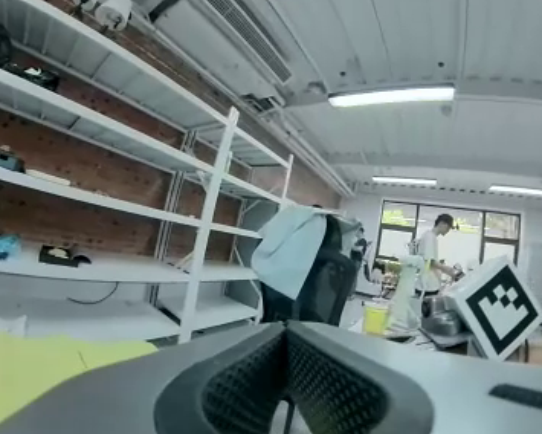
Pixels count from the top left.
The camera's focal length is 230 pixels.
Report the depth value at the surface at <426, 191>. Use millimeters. 4343 millimeters or so.
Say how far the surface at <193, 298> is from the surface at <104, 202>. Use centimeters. Around 95.7 centimeters, point to point.
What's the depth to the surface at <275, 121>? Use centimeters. That's 292.0 centimeters.
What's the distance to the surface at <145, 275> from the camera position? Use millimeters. It's roughly 1378 millimeters from the lens.
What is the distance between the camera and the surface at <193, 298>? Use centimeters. I'd say 168.0 centimeters.
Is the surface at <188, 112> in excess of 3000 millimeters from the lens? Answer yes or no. no
